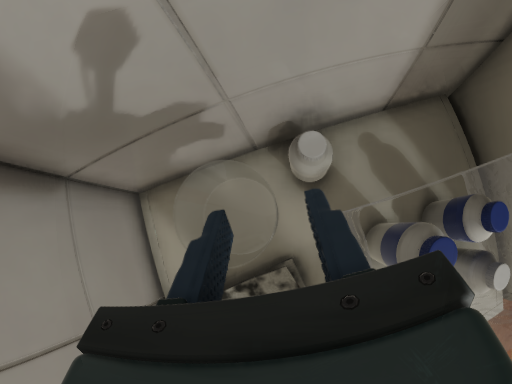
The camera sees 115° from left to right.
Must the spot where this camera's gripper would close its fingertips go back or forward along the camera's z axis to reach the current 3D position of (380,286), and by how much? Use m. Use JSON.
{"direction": "back", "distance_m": 0.098}

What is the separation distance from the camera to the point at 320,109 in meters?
0.289

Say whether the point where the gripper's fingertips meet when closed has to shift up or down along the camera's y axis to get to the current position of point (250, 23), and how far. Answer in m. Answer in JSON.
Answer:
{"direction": "up", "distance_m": 0.115}

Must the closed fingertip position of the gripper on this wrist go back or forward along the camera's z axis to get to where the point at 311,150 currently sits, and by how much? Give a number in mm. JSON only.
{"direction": "forward", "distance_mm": 102}

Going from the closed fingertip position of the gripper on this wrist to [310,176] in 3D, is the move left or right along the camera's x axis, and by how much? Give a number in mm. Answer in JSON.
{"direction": "right", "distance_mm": 56}

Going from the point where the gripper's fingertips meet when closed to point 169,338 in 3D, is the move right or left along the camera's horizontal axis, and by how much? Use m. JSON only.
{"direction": "left", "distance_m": 0.029}

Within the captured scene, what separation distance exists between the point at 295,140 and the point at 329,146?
0.040 m

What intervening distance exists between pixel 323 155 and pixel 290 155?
3.9 centimetres

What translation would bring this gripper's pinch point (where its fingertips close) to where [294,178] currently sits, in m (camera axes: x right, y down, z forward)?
(0.045, -0.032, 0.192)

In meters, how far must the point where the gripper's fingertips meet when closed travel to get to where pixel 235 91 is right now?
0.114

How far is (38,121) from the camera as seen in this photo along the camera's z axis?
13.8cm

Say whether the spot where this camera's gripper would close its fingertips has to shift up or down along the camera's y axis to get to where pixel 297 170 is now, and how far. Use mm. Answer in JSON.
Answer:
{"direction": "up", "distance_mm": 38}

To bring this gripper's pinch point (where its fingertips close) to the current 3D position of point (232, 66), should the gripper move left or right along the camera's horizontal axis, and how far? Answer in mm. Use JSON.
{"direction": "left", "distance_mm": 24}

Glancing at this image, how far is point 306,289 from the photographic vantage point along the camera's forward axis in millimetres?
61

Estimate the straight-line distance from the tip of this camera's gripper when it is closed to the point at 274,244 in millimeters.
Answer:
195

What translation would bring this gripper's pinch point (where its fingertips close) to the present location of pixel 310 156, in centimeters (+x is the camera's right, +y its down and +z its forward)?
(4.8, -4.9, 10.1)

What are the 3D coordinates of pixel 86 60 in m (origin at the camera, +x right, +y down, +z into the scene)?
(-0.099, -0.077, 0.112)

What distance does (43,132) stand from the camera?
0.499ft

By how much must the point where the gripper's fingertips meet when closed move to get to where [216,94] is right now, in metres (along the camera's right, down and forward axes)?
(-0.040, -0.094, 0.049)

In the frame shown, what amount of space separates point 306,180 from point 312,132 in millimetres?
84
